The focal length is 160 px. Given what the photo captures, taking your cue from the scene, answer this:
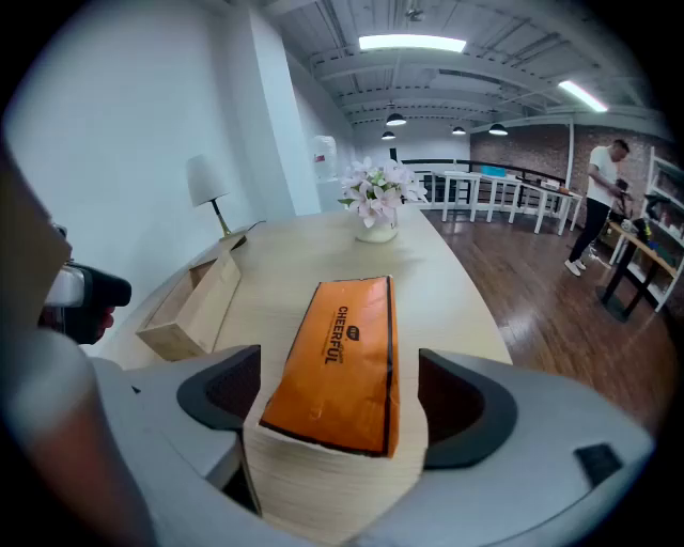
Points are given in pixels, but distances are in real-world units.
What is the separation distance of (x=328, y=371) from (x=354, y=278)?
0.691ft

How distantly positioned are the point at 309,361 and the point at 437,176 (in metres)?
3.416

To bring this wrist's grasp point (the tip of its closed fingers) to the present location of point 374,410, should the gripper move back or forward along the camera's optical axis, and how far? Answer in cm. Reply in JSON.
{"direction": "back", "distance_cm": 3.7}

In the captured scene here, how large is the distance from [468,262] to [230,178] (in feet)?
6.629

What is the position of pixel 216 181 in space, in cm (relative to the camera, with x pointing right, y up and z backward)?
(-44.0, 32.4, -44.5)

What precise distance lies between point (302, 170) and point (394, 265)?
1.303 m

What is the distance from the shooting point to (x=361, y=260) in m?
0.342

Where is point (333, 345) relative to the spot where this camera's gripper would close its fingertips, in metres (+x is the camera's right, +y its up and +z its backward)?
(0.003, 0.001, -0.002)

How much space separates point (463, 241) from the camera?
1.603 metres

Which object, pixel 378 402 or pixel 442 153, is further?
pixel 442 153

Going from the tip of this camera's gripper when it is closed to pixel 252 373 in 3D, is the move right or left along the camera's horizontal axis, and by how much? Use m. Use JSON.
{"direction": "left", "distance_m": 0.037}

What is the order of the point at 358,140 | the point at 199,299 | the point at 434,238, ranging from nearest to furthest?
the point at 199,299
the point at 434,238
the point at 358,140

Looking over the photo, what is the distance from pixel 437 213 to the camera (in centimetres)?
249.6

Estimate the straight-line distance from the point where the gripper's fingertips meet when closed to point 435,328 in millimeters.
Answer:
150

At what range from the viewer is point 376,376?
0.284 ft

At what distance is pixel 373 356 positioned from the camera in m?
0.101

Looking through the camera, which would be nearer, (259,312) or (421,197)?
(259,312)

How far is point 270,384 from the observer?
159 millimetres

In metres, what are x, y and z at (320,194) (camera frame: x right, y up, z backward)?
(-0.208, 0.798, -1.567)

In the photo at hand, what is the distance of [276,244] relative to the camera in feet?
1.676

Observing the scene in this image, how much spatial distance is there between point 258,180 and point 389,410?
1.329 meters

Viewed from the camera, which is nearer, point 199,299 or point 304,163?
point 199,299

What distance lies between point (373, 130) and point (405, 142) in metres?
1.081

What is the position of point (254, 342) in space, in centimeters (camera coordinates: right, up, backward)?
(-12.6, -10.4, -21.1)

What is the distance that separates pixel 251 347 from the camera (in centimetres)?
7.9

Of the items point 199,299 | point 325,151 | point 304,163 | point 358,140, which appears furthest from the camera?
point 358,140

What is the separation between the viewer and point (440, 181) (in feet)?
8.206
